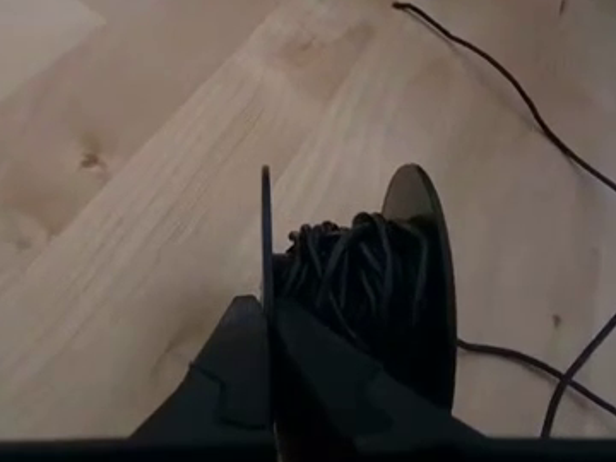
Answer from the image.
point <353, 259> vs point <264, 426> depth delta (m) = 0.069
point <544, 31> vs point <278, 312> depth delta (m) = 0.250
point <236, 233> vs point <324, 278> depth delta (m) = 0.055
